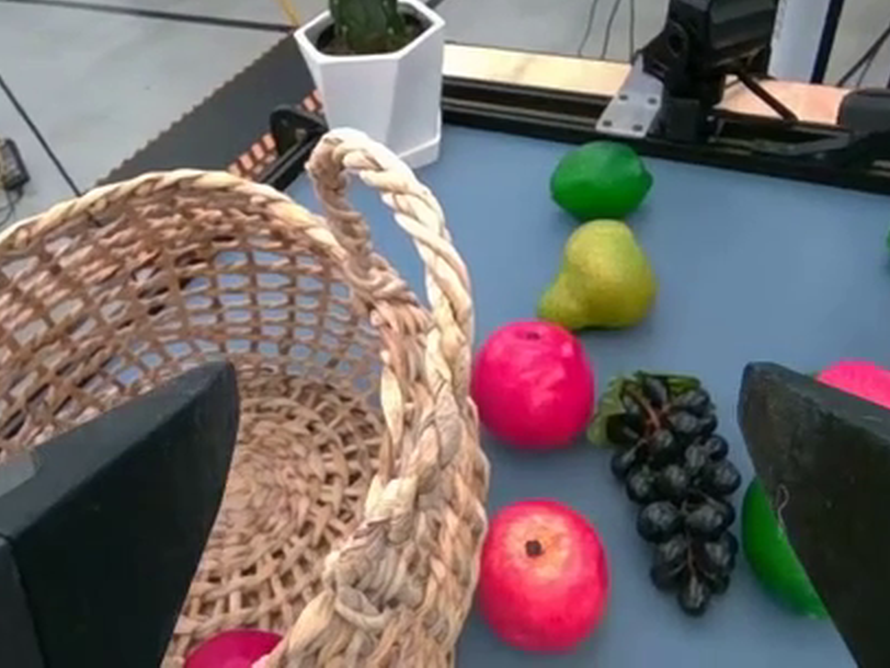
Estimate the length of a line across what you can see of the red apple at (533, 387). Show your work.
True size: about 8.2 cm
Endpoints: (533, 320), (533, 447)
Apparent size = 447 - 320 = 127 px
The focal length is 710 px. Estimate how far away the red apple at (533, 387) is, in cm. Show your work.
Depth = focal length * true size / apparent size = 710 * 8.2 / 127 = 45.8 cm
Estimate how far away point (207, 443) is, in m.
0.095
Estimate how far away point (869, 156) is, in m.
0.625
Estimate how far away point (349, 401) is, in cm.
51.4
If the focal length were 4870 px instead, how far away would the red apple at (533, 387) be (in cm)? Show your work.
Depth = focal length * true size / apparent size = 4870 * 8.2 / 127 = 314.4 cm
